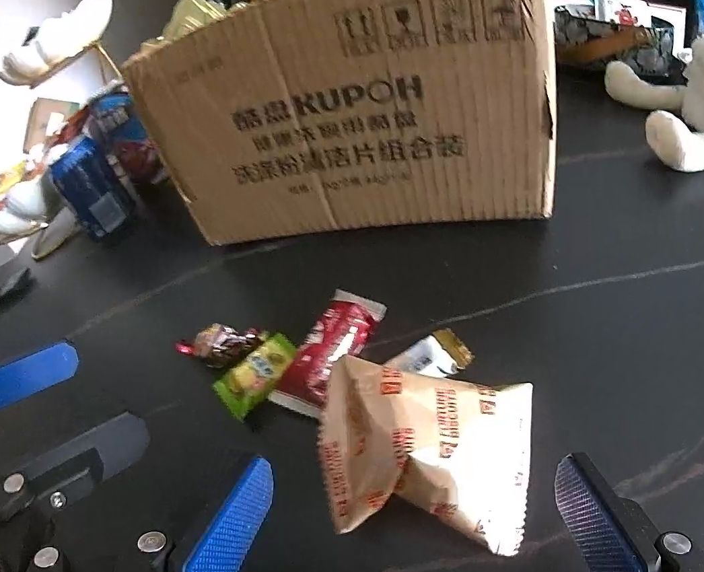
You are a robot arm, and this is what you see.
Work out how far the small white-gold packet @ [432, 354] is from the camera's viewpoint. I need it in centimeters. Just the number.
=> 17.6
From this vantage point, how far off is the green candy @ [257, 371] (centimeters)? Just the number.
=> 19.8
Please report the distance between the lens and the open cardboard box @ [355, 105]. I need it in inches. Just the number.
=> 7.7
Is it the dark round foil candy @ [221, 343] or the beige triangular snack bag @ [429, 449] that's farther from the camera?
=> dark round foil candy
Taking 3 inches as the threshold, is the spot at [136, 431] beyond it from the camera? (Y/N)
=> Y
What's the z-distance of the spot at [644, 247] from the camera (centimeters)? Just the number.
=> 19.4
